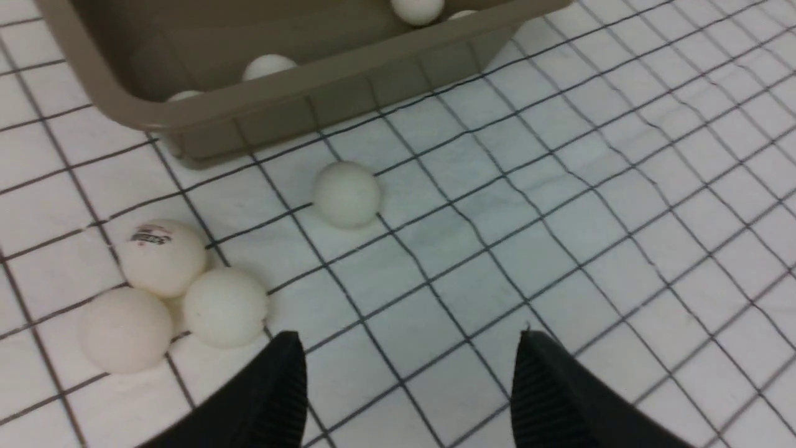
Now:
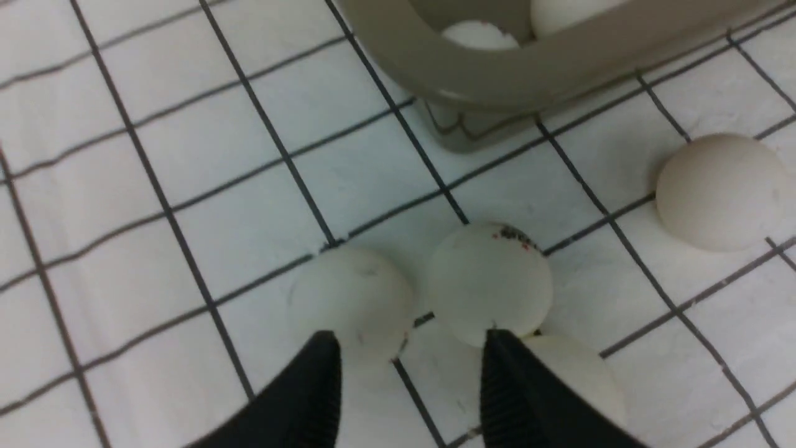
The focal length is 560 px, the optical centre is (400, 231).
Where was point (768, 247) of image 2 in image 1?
[386, 230]
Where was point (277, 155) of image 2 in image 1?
[61, 167]
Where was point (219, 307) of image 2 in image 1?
[9, 261]
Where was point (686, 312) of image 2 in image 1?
[331, 265]
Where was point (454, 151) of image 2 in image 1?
[190, 168]
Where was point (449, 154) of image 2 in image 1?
[187, 170]
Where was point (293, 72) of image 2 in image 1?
[80, 114]
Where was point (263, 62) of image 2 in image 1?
[59, 108]
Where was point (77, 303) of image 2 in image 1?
out of view
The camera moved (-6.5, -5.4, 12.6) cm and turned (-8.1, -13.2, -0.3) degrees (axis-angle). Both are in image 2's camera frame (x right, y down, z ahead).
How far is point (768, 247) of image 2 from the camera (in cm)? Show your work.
Same point in image 1: (386, 230)
Lens distortion: small
Without the rotation = (386, 230) rotated by (8.1, 13.2, 0.3) degrees = (518, 149)
Disparity in x = 518 - 768 = -250 px
Pixels from centre = 518 - 400 = 118 px
Depth = (focal length * move right - pixels from centre * move ahead) / disparity = (560 * (-6.5) - 118 * 12.6) / (-250) = (-3640 - 1486.8) / (-250) = -5126.8 / (-250) = 20.5 cm
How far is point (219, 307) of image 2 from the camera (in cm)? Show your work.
Same point in image 1: (9, 261)
Lens distortion: small
Without the rotation = (9, 261) rotated by (8.1, 13.2, 0.3) degrees = (176, 181)
Disparity in y = 181 - 307 = -126 px
Pixels from centre = 181 - 231 = -50 px
Depth = (focal length * move down - pixels from centre * move ahead) / disparity = (560 * (-5.4) - (-50) * 12.6) / (-126) = (-3024 - (-630)) / (-126) = -2394 / (-126) = 19.0 cm
